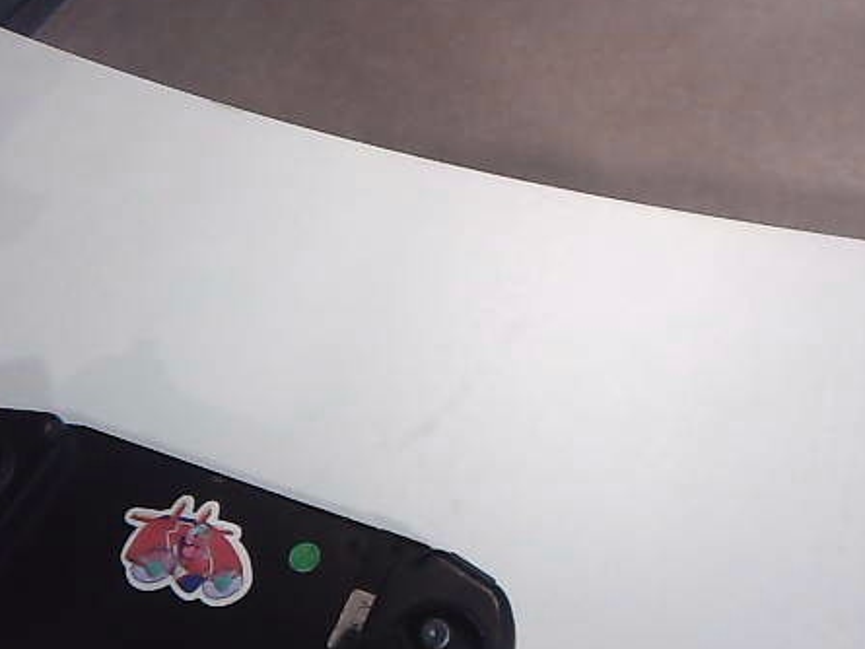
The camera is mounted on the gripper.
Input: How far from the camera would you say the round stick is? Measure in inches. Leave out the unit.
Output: 9.6
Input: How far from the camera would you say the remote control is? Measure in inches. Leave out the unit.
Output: 10.5
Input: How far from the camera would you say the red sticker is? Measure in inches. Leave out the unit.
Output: 10.9
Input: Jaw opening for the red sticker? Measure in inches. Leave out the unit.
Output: 1.6
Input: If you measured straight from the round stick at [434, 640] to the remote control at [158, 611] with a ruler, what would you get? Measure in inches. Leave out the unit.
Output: 3.4
